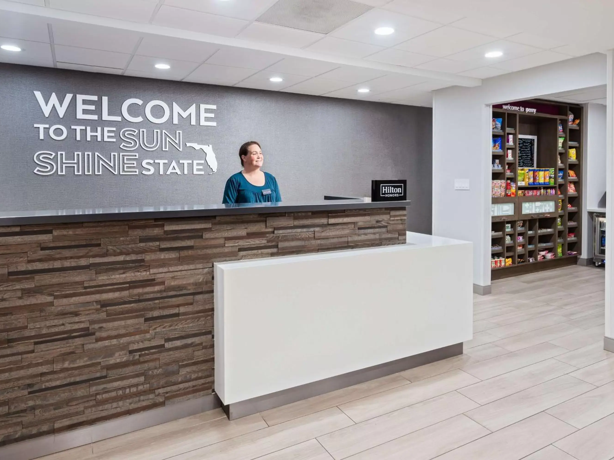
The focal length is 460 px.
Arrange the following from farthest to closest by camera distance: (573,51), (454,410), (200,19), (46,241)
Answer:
(573,51)
(200,19)
(454,410)
(46,241)

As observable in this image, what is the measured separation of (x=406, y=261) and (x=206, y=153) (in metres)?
3.08

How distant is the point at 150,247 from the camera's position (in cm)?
241

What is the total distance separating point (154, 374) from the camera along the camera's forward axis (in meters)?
2.47

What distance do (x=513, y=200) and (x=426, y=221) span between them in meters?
1.33

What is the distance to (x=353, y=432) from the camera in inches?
96.8

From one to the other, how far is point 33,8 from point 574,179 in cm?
716

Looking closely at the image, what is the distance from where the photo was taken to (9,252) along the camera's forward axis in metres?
2.10

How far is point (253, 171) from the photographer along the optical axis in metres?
4.14

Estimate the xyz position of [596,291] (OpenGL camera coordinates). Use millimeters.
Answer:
(3430, -733, -5478)

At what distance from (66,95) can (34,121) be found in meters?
0.39

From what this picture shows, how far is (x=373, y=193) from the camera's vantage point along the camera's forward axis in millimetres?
3142

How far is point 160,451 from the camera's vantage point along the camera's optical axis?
7.38ft

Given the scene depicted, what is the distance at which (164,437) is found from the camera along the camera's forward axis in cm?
237

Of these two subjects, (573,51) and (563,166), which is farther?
(563,166)

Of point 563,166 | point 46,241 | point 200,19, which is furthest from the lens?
point 563,166

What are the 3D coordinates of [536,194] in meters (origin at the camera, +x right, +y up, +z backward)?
(3.29, 0.51, -6.59)

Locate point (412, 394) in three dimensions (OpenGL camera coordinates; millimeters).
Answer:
(656, -1025, -2875)

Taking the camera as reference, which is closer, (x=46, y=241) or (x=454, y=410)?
(x=46, y=241)

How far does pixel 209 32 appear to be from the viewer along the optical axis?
138 inches

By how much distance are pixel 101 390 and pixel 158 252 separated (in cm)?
75

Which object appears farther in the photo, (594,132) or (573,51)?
(594,132)

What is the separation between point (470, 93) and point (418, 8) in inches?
103
